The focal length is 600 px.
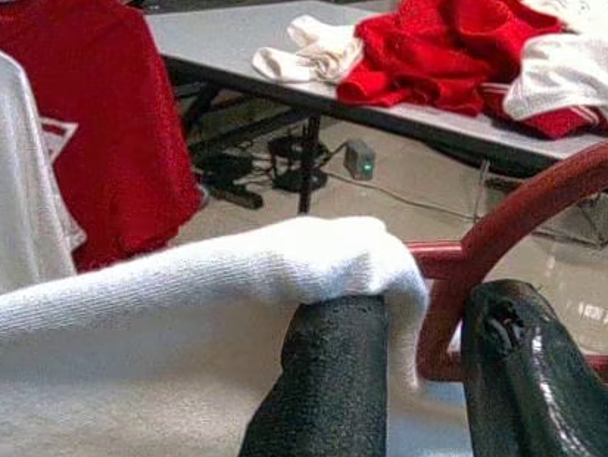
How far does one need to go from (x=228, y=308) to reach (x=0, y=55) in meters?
0.558

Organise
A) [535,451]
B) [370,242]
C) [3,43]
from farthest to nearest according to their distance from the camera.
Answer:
1. [3,43]
2. [370,242]
3. [535,451]

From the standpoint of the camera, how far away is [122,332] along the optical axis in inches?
3.64

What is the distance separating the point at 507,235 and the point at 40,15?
63.7 cm

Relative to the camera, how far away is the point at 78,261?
72.2 cm

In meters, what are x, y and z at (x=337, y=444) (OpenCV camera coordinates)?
(0.004, 0.023, 0.061)

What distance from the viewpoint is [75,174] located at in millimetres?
688

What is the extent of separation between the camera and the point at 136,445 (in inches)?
4.41

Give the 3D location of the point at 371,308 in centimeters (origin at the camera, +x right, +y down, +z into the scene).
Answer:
(1.0, 1.1, 8.2)

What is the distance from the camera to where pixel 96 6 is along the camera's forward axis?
0.640 m

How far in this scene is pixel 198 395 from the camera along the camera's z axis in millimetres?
105

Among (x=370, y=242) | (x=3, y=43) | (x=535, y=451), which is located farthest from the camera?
(x=3, y=43)

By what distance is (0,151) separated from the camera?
1.936 ft

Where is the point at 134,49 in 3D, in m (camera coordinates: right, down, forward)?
(-0.177, -0.188, 0.666)

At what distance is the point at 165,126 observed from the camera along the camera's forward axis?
0.703 metres

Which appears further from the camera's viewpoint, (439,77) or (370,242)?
(439,77)

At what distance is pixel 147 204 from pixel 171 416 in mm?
638

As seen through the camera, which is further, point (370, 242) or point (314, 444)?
point (370, 242)

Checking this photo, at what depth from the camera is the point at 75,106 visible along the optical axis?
66.3 cm

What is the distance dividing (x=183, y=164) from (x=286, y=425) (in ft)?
2.268

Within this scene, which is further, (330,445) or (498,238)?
(498,238)

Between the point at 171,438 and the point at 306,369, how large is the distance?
0.168 feet

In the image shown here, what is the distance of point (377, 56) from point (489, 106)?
0.489ft
